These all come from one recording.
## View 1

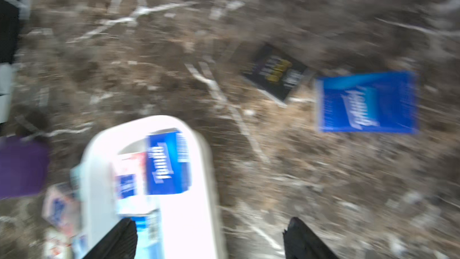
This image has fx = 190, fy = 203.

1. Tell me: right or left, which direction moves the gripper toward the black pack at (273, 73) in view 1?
Right.
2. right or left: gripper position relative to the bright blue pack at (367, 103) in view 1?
Left.
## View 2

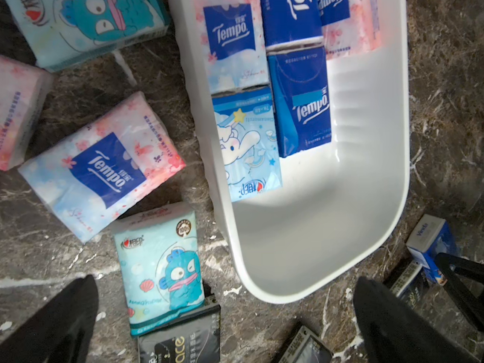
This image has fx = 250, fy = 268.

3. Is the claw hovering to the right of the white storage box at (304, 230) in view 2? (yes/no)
No.
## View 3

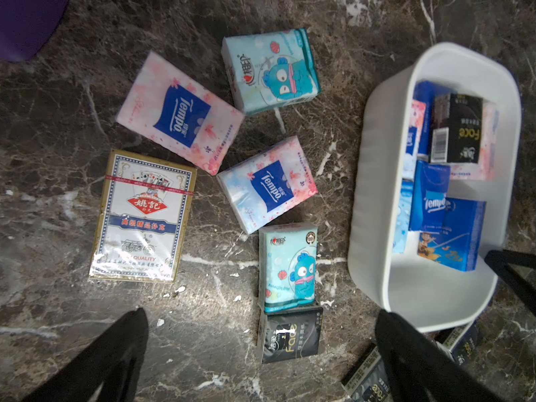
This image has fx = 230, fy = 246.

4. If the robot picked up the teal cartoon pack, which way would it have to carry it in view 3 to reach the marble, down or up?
Down.
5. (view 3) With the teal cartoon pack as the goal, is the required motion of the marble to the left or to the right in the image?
Right.
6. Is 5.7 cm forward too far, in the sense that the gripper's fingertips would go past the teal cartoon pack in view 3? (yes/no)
No.
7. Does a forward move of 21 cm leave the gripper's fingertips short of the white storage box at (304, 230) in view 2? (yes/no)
No.
